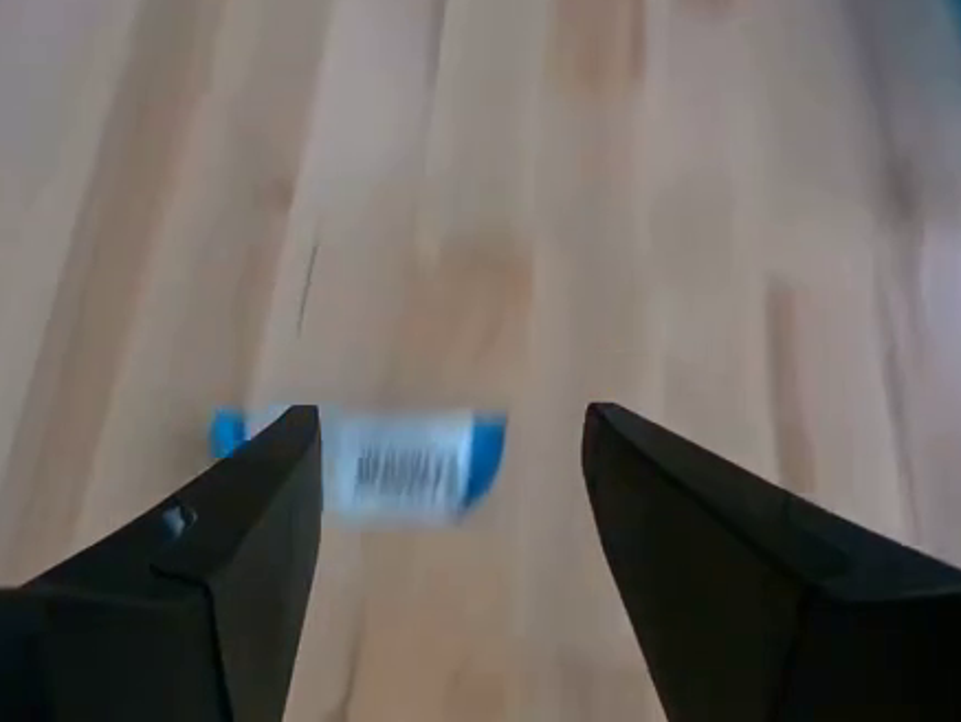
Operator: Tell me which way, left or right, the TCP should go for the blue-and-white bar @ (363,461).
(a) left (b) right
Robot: a
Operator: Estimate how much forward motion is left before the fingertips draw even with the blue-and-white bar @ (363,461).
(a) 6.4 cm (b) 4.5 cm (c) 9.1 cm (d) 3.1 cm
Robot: c
